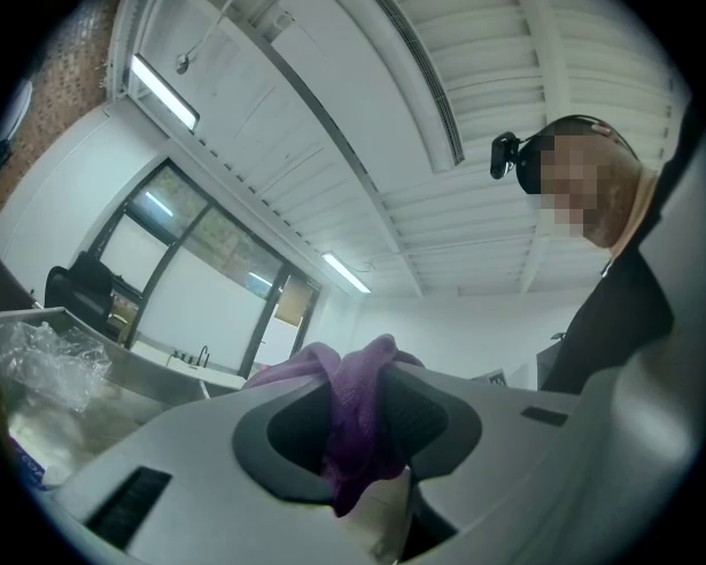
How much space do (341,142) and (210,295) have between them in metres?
2.456

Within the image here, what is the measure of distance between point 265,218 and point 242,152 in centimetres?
95.5

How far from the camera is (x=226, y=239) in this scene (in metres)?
2.215

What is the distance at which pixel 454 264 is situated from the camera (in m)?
2.440

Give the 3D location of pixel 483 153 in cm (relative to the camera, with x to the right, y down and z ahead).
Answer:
(112.8, -111.8, 106.6)

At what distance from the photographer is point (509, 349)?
2.064 m

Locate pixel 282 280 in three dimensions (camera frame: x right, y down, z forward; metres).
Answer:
(-1.252, -0.030, 2.977)

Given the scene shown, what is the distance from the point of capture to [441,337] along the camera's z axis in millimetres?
2735

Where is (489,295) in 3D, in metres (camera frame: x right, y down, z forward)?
(2.420, 0.238, 2.600)

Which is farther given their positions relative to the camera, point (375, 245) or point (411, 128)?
point (375, 245)

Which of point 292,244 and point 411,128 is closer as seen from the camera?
point 411,128

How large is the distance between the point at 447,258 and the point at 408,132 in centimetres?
192.2

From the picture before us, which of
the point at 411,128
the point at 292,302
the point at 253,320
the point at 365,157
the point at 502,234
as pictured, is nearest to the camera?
the point at 411,128

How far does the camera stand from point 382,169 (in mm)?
1184

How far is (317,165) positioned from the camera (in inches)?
63.11

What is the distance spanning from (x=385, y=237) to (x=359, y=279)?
0.806 meters

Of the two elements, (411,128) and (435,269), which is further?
(435,269)

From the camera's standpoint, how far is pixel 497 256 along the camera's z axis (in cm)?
201.5

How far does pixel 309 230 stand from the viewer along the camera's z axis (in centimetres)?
256.9

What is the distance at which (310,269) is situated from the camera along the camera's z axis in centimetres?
319.1

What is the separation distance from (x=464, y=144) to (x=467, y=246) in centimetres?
133.7

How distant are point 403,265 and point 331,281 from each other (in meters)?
1.604

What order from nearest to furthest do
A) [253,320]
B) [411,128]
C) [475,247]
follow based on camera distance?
1. [411,128]
2. [475,247]
3. [253,320]
